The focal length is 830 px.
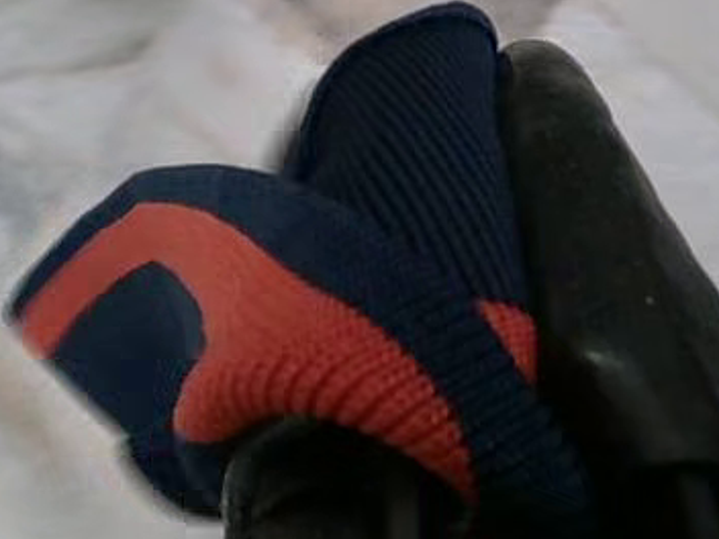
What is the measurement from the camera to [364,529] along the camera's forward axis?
0.243ft

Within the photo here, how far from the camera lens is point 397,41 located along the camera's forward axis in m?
0.076

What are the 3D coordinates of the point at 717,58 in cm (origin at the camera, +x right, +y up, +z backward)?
(34.9, 20.5, -75.8)

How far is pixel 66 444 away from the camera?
2.357 ft

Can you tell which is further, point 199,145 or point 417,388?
point 199,145

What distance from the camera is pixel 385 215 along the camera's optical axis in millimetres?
63

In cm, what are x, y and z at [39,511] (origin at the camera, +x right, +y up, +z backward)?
(-25.2, -19.0, -70.8)

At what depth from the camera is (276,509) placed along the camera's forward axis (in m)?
0.078

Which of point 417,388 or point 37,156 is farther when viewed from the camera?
point 37,156

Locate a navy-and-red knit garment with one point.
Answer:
[284,319]

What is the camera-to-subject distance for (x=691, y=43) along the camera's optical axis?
2.502ft

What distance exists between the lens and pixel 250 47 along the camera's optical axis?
0.798 metres

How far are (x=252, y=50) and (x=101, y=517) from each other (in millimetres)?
431

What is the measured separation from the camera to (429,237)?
62mm

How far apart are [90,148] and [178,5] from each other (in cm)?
16.5

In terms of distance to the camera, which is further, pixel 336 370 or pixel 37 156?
pixel 37 156

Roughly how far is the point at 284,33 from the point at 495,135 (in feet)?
2.506

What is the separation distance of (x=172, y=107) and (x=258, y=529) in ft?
2.482
